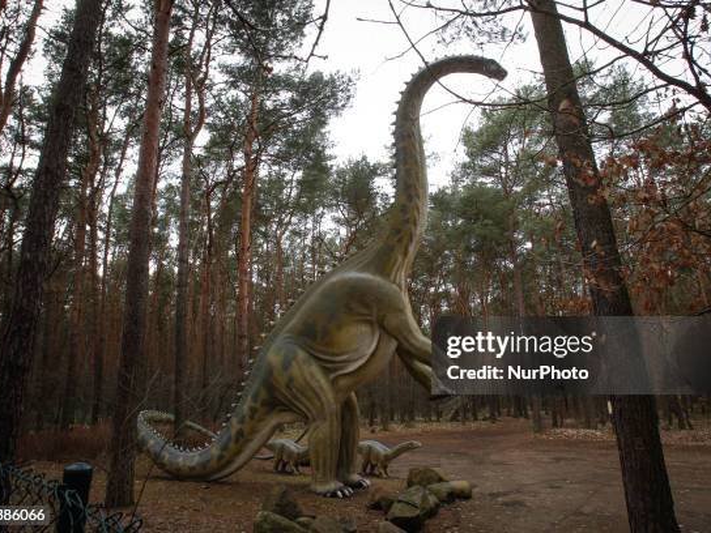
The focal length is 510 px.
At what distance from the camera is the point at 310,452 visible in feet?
19.4

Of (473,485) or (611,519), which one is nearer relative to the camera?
(611,519)

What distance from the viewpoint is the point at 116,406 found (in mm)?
5277

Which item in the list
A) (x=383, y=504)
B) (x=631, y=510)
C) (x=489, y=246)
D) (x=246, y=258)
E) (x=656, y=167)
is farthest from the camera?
(x=489, y=246)

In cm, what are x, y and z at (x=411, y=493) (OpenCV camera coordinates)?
(57, 232, 523)

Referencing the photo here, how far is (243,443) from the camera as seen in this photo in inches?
243

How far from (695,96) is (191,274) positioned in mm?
24025

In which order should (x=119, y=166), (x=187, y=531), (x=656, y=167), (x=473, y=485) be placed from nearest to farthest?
(x=656, y=167) < (x=187, y=531) < (x=473, y=485) < (x=119, y=166)

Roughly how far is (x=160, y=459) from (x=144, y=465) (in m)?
1.91

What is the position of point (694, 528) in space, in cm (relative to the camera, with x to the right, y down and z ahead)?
(316, 244, 474)

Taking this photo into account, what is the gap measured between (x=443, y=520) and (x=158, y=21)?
6700 mm

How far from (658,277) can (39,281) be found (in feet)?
13.6

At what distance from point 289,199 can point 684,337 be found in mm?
14519

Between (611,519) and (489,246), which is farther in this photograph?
(489,246)

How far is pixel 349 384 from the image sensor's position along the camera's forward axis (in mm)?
6028

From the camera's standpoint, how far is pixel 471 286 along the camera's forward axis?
26.5 meters

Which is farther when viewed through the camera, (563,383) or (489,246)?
(489,246)

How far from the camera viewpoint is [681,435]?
1527 centimetres

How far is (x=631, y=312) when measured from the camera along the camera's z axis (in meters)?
3.98

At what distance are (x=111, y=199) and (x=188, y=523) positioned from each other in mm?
15294

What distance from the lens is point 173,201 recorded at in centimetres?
2236

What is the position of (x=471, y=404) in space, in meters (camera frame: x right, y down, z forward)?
(5.87, 6.99, 25.92)

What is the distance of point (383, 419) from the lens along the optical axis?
21569 millimetres
